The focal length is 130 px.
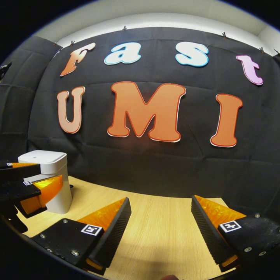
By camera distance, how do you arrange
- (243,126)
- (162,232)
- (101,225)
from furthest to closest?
(243,126), (162,232), (101,225)

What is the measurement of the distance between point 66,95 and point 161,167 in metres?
0.772

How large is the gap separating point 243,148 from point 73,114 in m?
0.970

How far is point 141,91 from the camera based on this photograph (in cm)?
55.4

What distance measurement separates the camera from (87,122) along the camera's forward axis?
2.148 ft

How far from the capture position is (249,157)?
1.560 feet

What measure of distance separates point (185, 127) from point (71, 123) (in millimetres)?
638

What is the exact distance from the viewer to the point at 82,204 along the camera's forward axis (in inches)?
20.19

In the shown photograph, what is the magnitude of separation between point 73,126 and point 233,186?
103.5 centimetres

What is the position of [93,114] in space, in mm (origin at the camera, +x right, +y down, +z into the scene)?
(-260, -160, 638)

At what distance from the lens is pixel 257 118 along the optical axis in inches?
17.17

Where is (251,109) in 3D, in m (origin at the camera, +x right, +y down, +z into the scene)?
(0.580, -0.196, 0.438)

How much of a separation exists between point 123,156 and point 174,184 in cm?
33.0

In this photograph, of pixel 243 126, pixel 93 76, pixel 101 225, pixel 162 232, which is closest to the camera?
pixel 101 225

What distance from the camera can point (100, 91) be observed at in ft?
1.999

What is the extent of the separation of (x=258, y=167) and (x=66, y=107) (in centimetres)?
124.5

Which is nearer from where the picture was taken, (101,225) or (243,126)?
(101,225)

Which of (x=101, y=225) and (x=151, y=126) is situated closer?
(x=101, y=225)

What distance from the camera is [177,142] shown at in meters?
0.559

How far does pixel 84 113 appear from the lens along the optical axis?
65.2 centimetres

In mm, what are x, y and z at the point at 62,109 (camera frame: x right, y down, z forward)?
(-507, -224, 674)

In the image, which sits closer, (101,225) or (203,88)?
(101,225)

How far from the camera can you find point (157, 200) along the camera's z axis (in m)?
0.615
